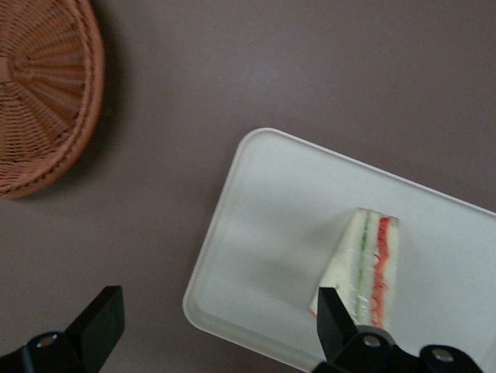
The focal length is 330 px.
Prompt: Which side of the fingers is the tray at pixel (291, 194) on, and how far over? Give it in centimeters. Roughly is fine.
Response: Right: 6 cm.

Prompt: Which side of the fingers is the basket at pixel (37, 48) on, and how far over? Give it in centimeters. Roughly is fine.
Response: Left: 23 cm.

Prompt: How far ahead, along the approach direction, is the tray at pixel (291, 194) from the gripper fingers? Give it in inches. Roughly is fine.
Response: Roughly 9 in.

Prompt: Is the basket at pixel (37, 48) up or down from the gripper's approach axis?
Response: Up.

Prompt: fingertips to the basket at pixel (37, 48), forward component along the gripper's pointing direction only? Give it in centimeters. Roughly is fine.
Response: Roughly 25 cm.

